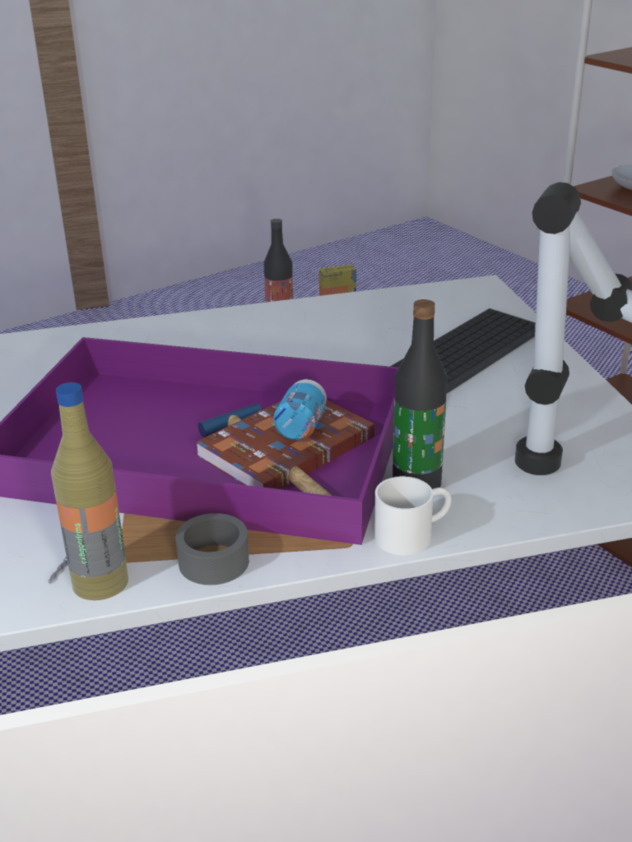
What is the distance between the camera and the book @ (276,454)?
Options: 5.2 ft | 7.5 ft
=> 5.2 ft
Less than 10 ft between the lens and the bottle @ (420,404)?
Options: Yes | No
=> Yes
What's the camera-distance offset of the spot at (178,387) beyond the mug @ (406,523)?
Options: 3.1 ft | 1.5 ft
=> 1.5 ft
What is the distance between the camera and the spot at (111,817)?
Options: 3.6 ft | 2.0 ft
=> 3.6 ft
